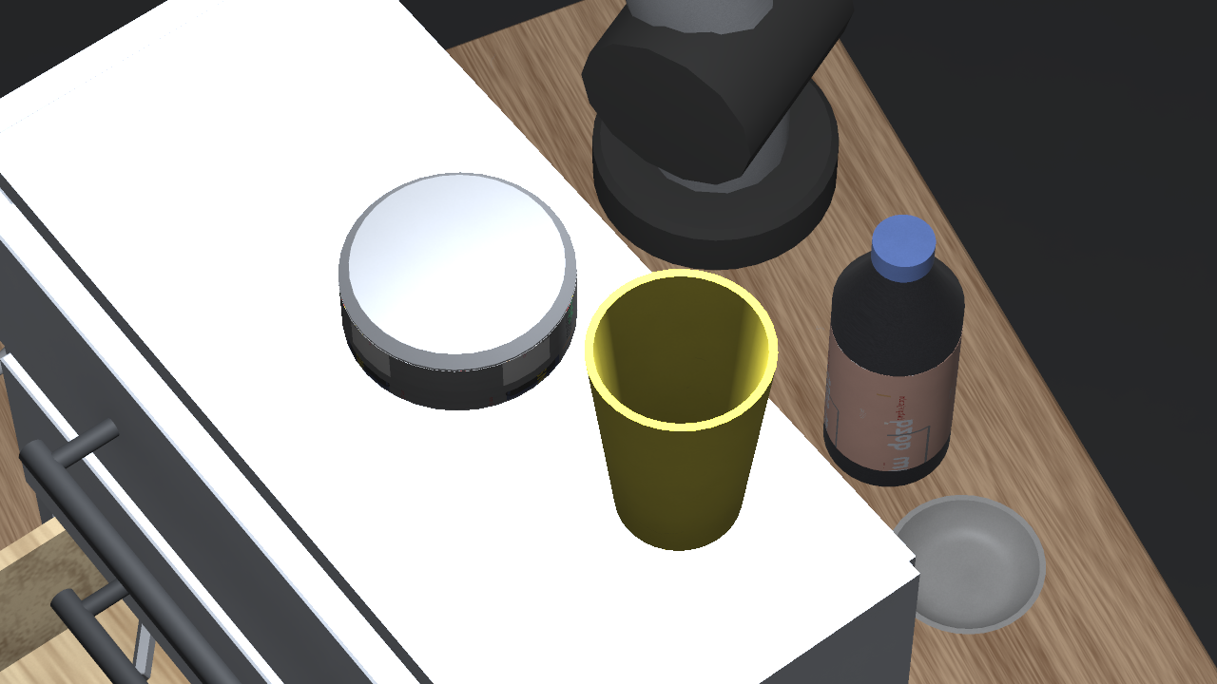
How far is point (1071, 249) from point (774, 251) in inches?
46.06

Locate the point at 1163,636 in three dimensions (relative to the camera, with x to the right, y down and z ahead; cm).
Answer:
(27.0, 14.3, 221.3)

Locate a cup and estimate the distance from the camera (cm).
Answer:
(680,376), 157.8 cm

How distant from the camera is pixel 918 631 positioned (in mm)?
2215

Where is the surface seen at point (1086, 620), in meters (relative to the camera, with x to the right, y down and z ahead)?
(0.233, 0.136, 2.218)

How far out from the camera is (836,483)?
1.60 meters

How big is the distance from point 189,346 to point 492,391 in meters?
0.11

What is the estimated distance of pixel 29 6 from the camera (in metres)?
3.60

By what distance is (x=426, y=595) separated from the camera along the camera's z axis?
5.177ft

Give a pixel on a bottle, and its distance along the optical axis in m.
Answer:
(893, 357), 2.161 m

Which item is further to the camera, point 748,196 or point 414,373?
point 748,196

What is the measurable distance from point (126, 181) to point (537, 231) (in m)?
0.16

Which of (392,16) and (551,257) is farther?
(392,16)

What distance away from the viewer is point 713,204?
2.31 meters

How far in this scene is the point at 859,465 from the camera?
225.1 centimetres

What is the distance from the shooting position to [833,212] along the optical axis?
2351mm

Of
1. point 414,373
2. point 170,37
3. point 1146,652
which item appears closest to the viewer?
point 414,373

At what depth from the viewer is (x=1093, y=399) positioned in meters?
3.39

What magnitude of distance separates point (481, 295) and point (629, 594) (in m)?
0.12
